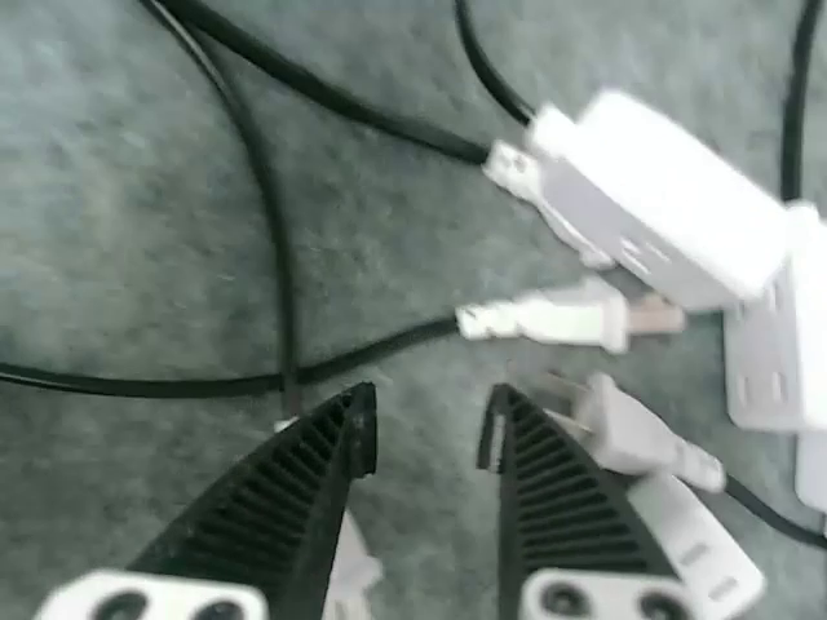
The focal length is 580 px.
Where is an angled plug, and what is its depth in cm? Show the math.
Location: (620, 430)
Endpoints: (618, 471), (660, 417)
Span in the image = sqrt((660 - 618)^2 + (471 - 417)^2) = 68 px
Physical span: about 1.7 cm
Depth = focal length * physical span / span in the image = 580 * 1.7 / 68 = 14.5 cm
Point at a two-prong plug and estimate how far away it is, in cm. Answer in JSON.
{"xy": [569, 317], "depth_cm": 13.8}
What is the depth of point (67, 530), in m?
0.14
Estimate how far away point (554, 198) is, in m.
0.14
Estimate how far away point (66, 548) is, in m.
0.14
